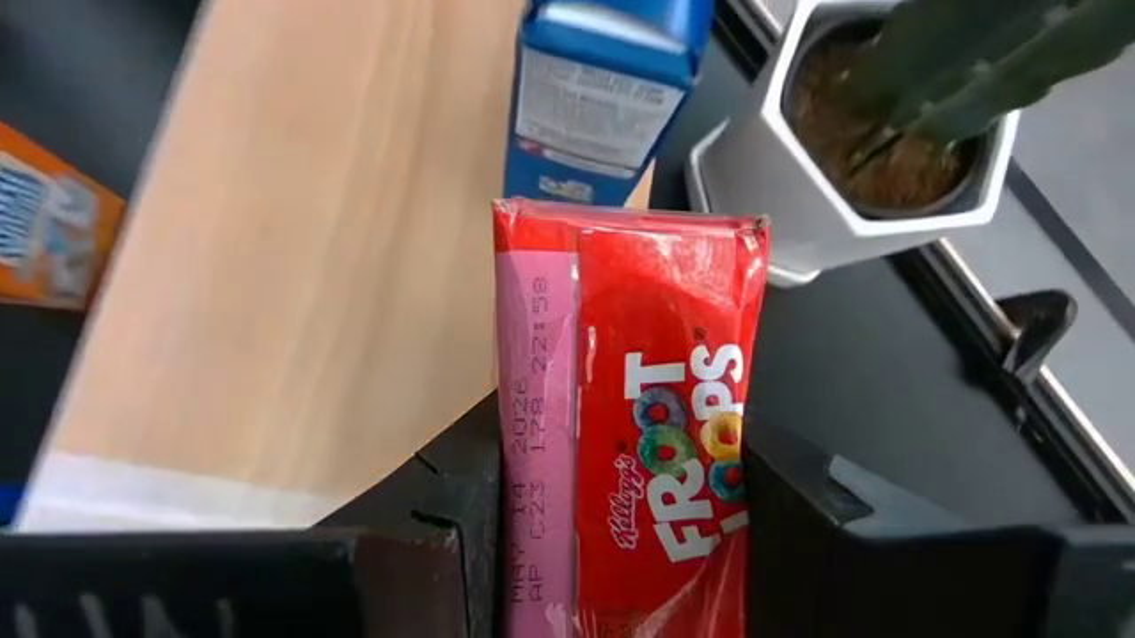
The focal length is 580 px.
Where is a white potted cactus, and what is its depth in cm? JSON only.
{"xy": [861, 153], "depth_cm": 27.9}
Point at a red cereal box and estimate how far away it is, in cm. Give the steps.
Pixel: (628, 286)
Endpoints: (502, 419), (740, 419)
Size in pixels = 740 − 502 = 238 px
True size ≈ 3.4 cm
Depth = focal length × true size / size in pixels = 580 × 3.4 / 238 = 8.3 cm
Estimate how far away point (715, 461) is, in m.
0.08
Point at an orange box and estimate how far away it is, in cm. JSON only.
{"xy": [61, 213], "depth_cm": 30.2}
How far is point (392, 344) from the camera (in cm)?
22.2
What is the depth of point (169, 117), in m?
0.23
